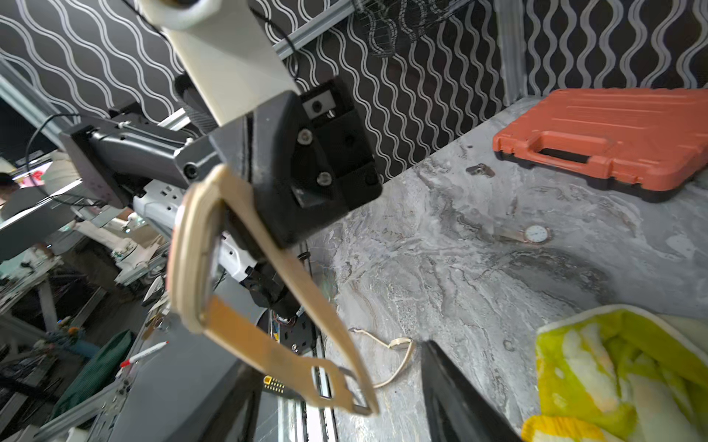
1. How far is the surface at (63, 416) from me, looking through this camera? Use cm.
About 60.7 centimetres from the camera.
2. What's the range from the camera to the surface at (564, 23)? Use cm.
The camera is 55.0 centimetres from the surface at (564, 23).
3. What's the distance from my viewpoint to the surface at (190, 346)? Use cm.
That's 59.8 centimetres.
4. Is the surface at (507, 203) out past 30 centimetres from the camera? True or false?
true
